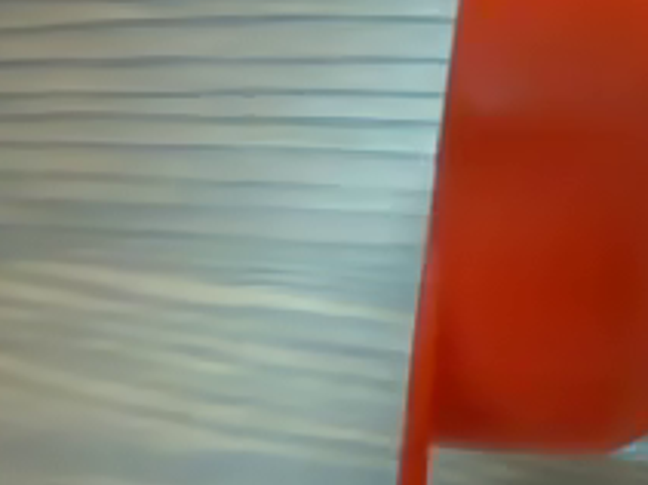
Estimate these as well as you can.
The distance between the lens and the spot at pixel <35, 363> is 32 centimetres.
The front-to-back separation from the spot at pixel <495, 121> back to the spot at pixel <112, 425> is 23 centimetres.
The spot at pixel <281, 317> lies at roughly 31 centimetres from the camera.
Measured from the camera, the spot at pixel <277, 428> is 31 centimetres away.
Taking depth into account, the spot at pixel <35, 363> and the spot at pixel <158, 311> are 4 centimetres apart.
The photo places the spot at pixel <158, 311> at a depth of 31 centimetres.
